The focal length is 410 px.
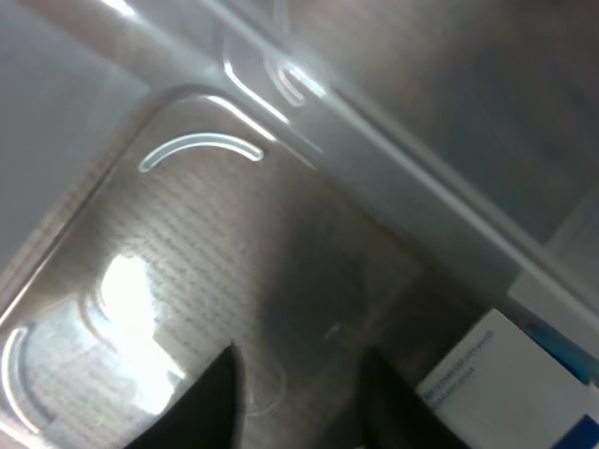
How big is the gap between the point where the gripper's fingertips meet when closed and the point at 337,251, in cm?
3.3

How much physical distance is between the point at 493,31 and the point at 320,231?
67mm

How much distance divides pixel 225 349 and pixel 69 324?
0.04 meters

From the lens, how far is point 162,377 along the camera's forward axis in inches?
4.50

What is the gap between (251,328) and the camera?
0.11 m

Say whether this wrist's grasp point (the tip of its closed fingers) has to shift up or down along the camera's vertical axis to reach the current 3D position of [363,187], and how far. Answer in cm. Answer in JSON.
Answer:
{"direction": "up", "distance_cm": 4.4}

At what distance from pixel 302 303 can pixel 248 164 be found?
41mm

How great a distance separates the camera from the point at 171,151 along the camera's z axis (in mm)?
104

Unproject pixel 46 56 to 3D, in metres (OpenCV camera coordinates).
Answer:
(-0.062, -0.041, 0.098)

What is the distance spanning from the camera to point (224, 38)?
0.10 metres

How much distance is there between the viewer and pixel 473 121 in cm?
10.5

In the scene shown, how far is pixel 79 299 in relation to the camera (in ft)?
0.36

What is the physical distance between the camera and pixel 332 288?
11.2cm

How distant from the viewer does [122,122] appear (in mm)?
102

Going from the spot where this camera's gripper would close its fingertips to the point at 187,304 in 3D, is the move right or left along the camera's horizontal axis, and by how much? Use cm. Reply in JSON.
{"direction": "left", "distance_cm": 3.0}

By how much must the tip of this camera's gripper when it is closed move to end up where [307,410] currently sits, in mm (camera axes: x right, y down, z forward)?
(3, 20, 23)

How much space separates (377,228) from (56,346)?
0.309 ft

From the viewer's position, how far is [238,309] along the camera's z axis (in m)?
0.11

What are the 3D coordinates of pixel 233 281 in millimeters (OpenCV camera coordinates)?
(-18, 15, 110)

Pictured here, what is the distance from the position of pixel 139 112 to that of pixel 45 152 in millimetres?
26

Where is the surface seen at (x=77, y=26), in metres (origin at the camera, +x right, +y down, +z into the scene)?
(-0.054, -0.048, 0.097)

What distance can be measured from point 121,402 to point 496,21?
144mm
